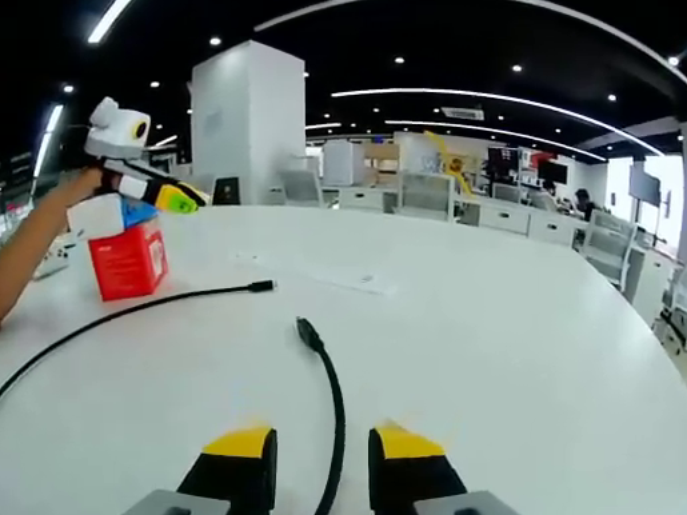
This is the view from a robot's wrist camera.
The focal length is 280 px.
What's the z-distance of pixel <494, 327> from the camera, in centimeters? About 25.9 centimeters from the camera.
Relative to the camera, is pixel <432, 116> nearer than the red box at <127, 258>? No
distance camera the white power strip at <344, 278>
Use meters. Somewhere near 0.372 meters.
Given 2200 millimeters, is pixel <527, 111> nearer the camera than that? No
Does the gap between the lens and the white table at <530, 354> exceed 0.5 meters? No
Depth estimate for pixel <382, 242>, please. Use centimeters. Around 56.7 centimeters.
